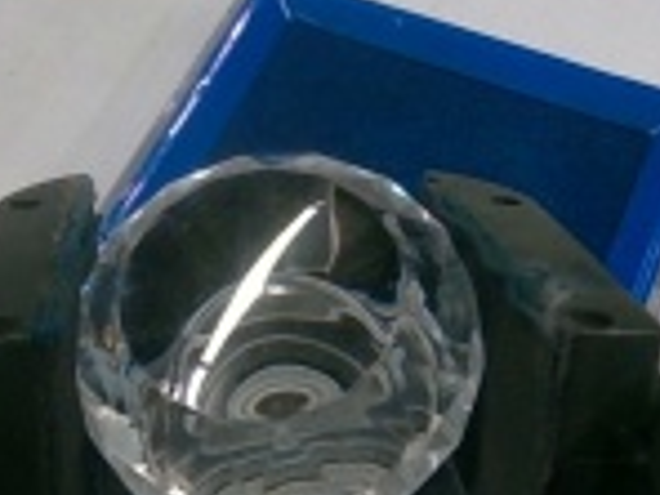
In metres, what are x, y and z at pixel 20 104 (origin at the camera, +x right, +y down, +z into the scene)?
(-0.062, -0.028, 0.190)

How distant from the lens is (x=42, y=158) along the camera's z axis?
0.183 m

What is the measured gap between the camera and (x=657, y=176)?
16.4 cm

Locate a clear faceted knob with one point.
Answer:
(278, 376)

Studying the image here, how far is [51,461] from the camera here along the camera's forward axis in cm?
8.0

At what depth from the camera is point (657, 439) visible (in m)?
0.082

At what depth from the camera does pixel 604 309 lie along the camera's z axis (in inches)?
3.34

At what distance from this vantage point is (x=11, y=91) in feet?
0.628

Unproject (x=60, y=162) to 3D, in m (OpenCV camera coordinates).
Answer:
(-0.052, -0.016, 0.183)

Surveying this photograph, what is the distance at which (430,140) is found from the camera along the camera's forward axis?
6.64 inches

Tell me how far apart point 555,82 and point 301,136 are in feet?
0.147

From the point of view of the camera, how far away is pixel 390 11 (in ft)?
0.594

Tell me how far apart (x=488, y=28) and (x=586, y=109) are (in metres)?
0.036

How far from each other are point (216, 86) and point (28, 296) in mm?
93
